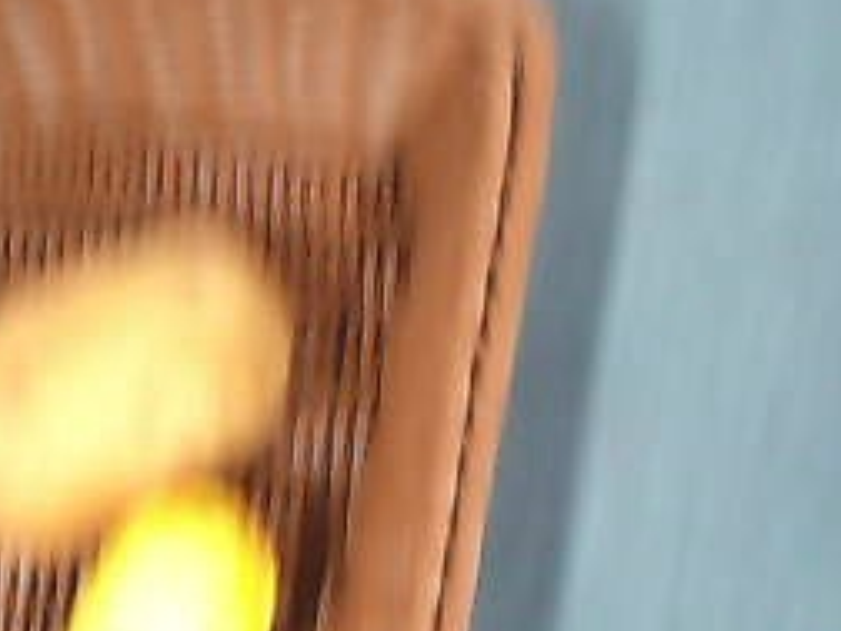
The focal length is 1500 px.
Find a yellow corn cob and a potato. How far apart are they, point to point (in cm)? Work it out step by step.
Yellow corn cob: pixel (171, 622), depth ≈ 33.5 cm
Potato: pixel (125, 372), depth ≈ 33.5 cm
Gap in the image plane ≈ 5.7 cm
Depth gap = 33.5 - 33.5 = 0.0 cm
Straight-line distance = sqrt(gap in the image plane^2 + depth gap^2) = sqrt(5.7^2 + 0.0^2) = 5.7 cm
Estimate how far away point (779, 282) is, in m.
0.388
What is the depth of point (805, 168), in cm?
39.3
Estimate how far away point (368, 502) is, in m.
0.376
